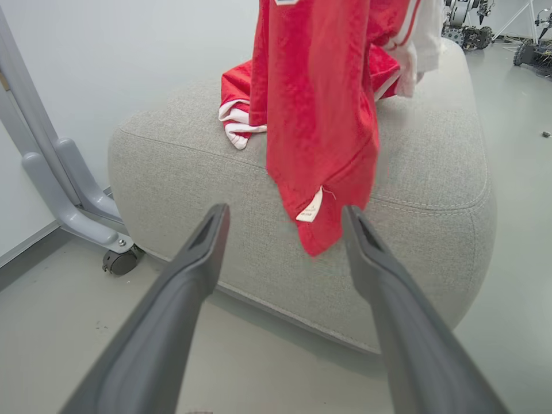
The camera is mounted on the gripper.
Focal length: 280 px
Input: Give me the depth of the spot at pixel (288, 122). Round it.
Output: 23 centimeters
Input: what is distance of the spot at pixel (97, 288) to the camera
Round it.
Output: 57 centimeters
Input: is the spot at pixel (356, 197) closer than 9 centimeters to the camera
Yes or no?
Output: no
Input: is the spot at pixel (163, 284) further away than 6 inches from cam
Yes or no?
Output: no
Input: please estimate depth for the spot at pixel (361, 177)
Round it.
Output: 21 centimeters
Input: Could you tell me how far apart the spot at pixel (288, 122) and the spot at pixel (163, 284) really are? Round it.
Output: 19 centimeters
